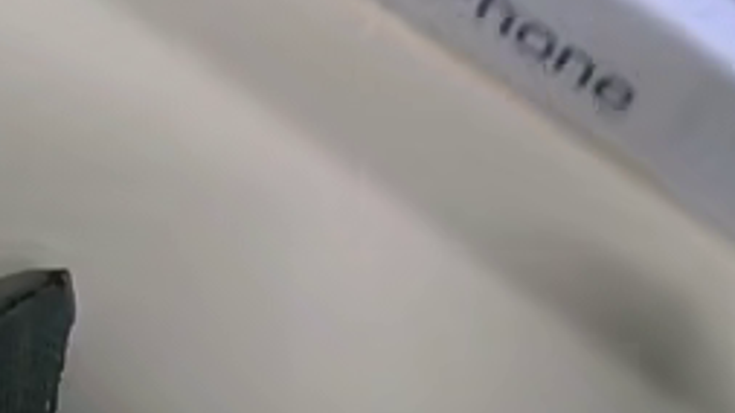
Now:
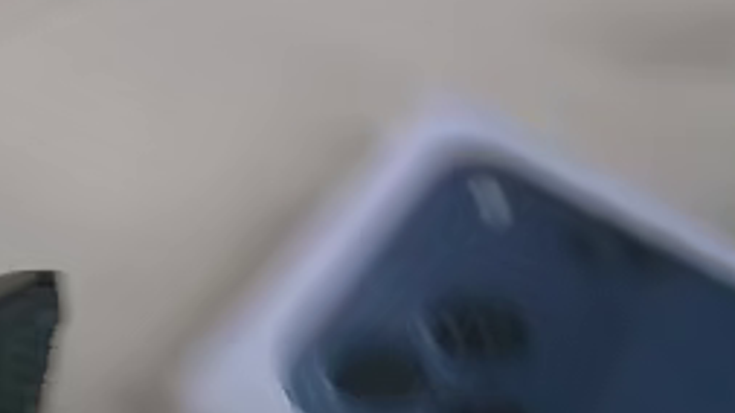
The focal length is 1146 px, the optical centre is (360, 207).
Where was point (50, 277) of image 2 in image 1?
on the gripper
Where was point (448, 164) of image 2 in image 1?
out of view
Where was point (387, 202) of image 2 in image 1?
out of view
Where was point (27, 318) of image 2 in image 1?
on the gripper
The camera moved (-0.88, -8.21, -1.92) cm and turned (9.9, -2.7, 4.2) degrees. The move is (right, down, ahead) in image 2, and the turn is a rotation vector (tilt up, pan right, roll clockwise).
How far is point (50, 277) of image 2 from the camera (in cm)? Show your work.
Same point in image 1: it moves with the camera, so can't triangulate
Estimated depth ≈ 10.4 cm
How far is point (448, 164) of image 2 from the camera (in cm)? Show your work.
Same point in image 1: out of view, so can't triangulate
Estimated depth ≈ 20.5 cm
